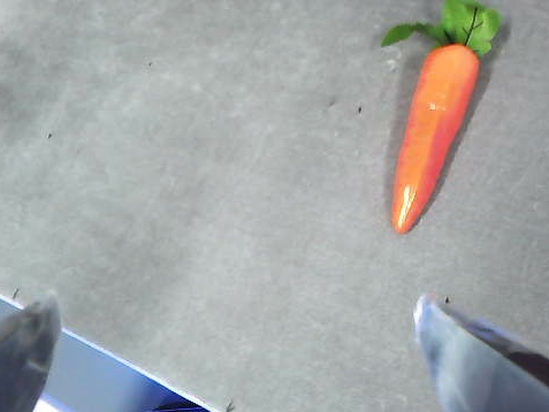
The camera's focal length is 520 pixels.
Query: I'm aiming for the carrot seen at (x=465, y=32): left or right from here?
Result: Going by the photo, right.
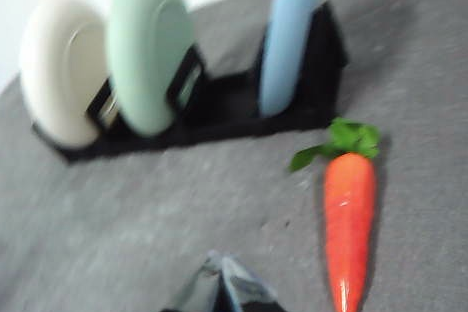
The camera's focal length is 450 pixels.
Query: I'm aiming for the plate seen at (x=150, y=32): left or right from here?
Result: Going by the photo, left.
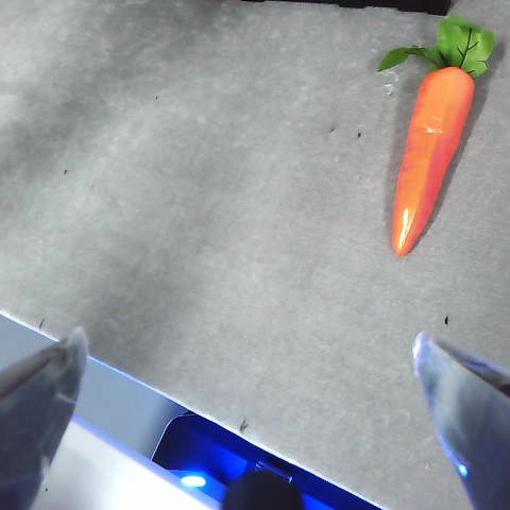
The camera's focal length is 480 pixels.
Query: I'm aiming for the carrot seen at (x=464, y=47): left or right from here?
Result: Going by the photo, right.
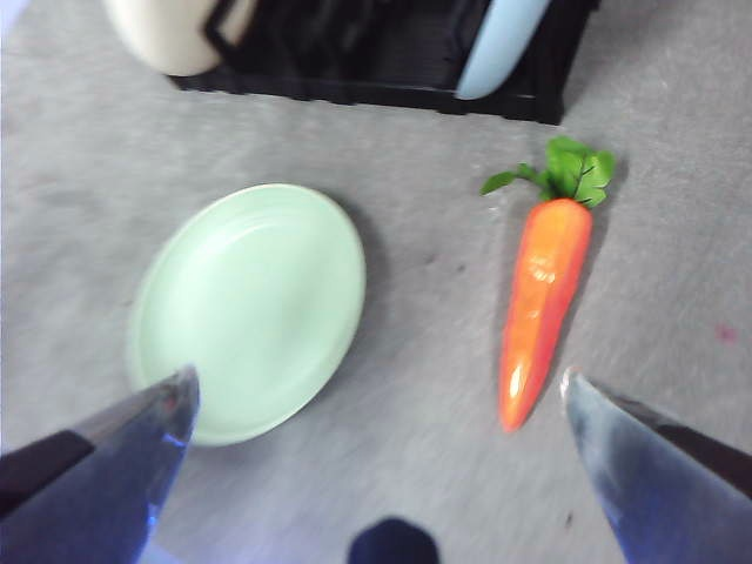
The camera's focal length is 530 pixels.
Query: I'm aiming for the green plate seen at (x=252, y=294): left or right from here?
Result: Going by the photo, left.
